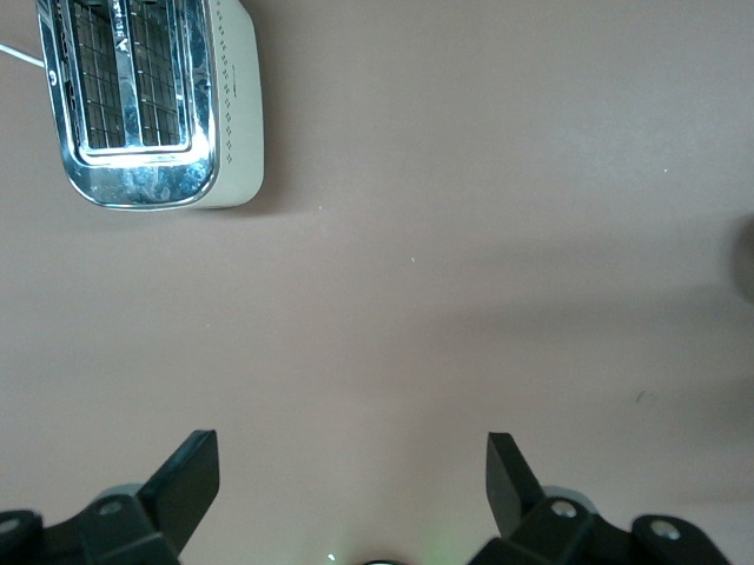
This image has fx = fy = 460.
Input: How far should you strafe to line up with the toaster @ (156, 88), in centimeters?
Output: Left: 21.6 cm
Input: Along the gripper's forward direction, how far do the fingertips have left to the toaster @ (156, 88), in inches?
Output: Approx. 12.3 in
